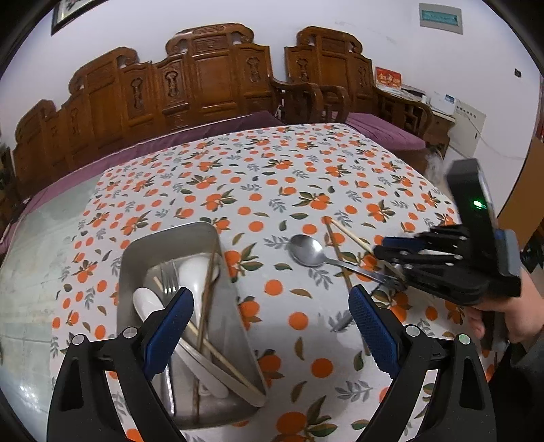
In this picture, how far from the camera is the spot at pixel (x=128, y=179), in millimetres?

Roughly 432 mm from the viewpoint.

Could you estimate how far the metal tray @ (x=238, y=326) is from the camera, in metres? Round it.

Somewhere near 0.20 m.

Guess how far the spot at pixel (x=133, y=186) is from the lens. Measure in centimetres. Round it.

Somewhere near 41 cm.

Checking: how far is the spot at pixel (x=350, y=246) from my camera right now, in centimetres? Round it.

Looks like 27 cm.

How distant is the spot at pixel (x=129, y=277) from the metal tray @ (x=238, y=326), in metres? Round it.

About 0.14 m.

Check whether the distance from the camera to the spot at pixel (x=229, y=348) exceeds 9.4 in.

No.

